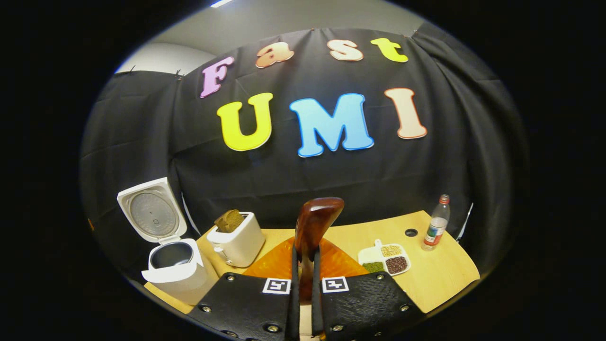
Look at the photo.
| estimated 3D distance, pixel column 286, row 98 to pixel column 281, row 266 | 73.6 centimeters |
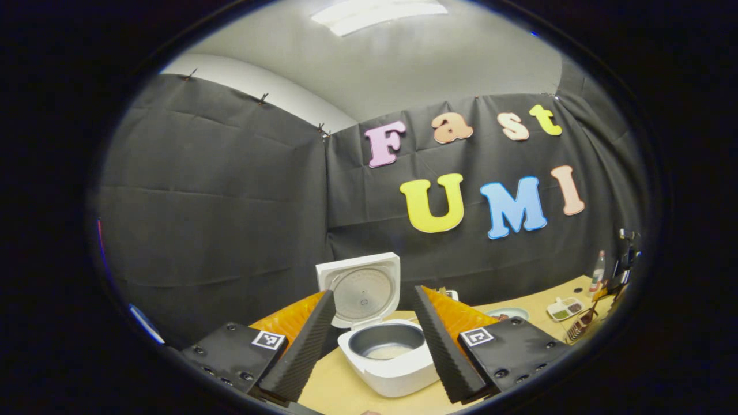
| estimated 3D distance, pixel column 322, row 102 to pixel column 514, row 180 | 283.4 centimeters |
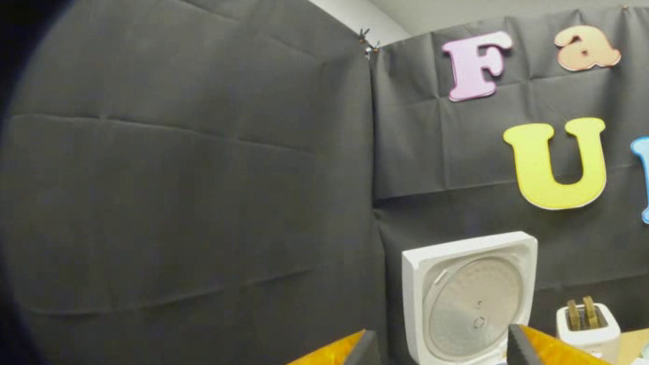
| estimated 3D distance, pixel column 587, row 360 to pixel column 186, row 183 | 73.5 centimeters |
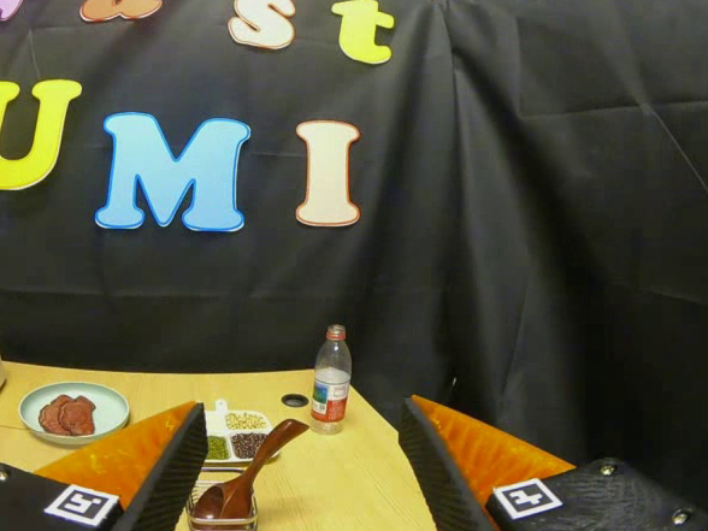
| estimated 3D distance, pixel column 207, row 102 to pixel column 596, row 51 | 92.9 centimeters |
